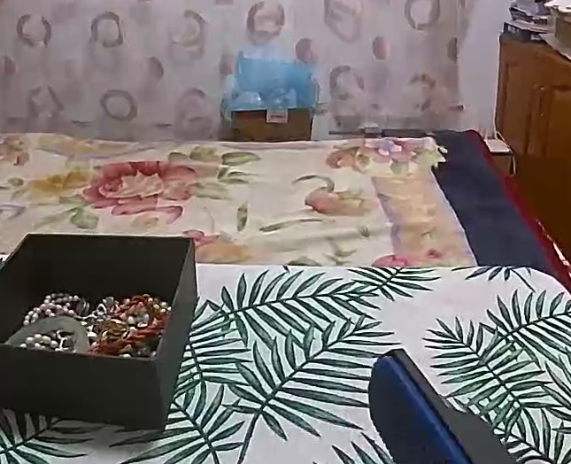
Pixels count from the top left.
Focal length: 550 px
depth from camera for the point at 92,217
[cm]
112.1 centimeters
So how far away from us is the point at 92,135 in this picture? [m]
2.200 meters
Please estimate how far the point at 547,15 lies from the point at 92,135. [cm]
192.9 centimeters
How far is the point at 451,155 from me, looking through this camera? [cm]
142.4 centimeters
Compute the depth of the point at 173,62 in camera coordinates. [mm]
2093 millimeters
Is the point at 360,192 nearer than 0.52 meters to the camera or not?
no
